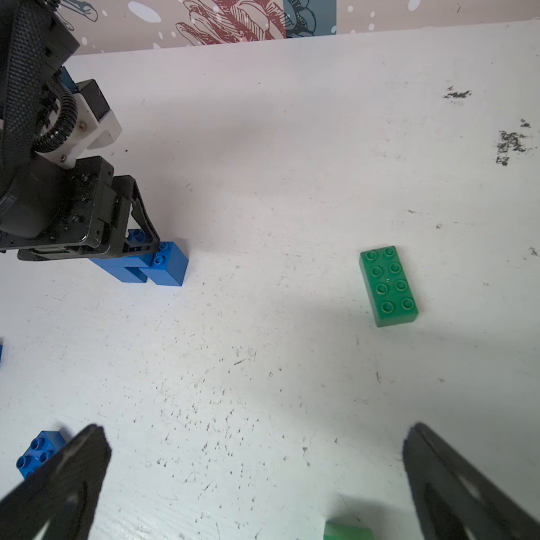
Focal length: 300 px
The green oblong studded brick at (391, 299) sits on which side of the fingers, left or right? right
How far to go forward till I'm level with the green oblong studded brick at (391, 299), in millimeters? Just the number. 159
